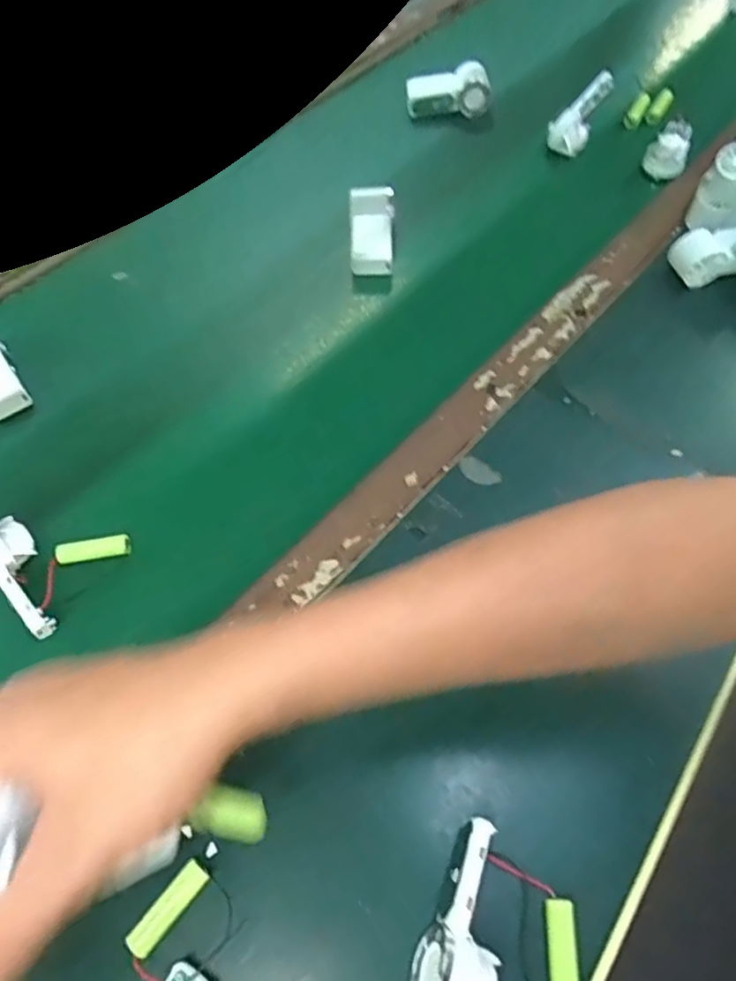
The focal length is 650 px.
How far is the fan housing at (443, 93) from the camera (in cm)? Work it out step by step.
Edge pixels: (407, 109), (490, 84)
True size ≈ 10.3 cm
Size in the image = sqrt((490 - 407)^2 + (109 - 84)^2) = 87 px
Distance = focal length * true size / size in the image = 650 * 10.3 / 87 = 77.0 cm
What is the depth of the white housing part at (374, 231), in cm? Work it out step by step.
Edge pixels: (371, 187), (371, 277)
True size ≈ 8.7 cm
Size in the image = 277 - 187 = 90 px
Distance = focal length * true size / size in the image = 650 * 8.7 / 90 = 62.8 cm
